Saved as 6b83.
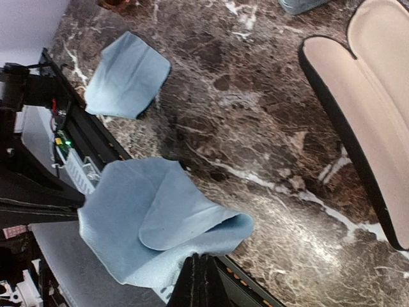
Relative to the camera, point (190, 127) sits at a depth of 213 mm.
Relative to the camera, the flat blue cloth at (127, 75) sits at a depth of 258 mm.
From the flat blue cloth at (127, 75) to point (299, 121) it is 211 mm.
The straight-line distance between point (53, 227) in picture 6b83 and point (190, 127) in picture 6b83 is 423 mm.
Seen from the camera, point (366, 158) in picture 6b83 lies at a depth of 96 mm.
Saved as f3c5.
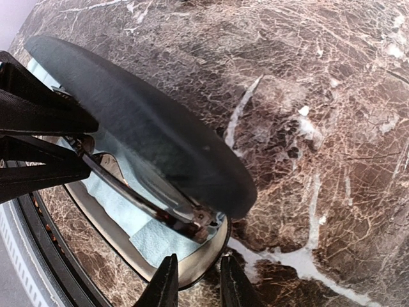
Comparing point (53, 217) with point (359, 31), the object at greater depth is point (53, 217).
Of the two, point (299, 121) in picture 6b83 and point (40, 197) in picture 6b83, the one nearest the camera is point (40, 197) in picture 6b83.
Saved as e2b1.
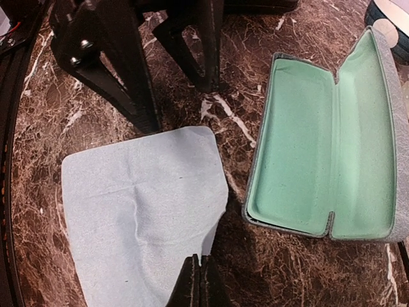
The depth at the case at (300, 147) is 169 mm.
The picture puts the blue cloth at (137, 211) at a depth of 153 mm.
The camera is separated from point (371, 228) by 94 mm.
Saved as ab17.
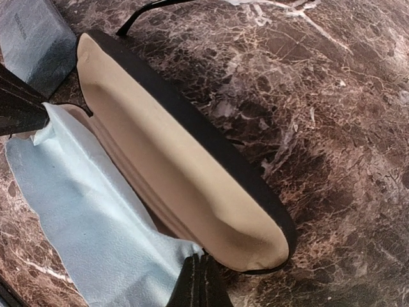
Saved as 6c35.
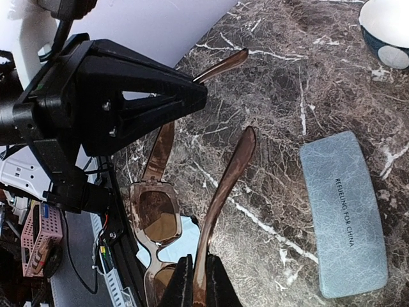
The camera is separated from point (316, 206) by 186 mm.
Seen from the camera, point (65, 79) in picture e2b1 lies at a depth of 200 mm.
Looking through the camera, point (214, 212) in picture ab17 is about 101 mm away.
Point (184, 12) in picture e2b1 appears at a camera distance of 141 mm.
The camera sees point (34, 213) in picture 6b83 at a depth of 95 mm.
